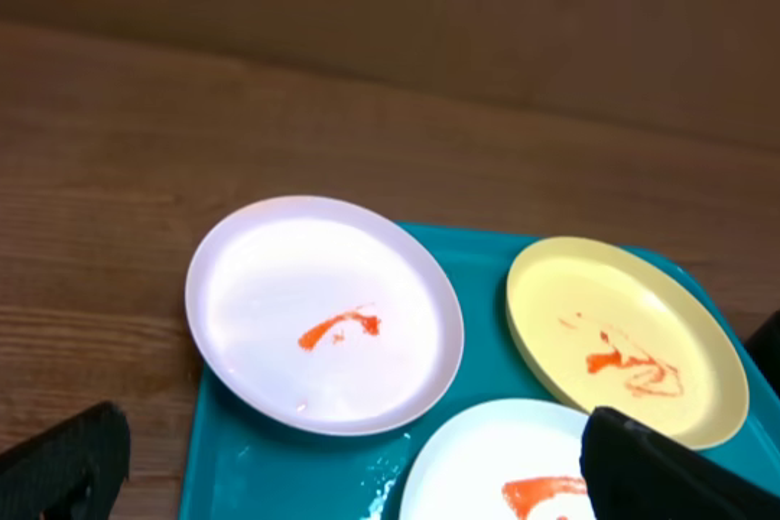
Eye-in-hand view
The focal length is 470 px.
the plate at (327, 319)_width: 0.181 metres
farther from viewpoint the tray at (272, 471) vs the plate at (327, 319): the plate
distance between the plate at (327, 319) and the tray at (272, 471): 0.100 metres
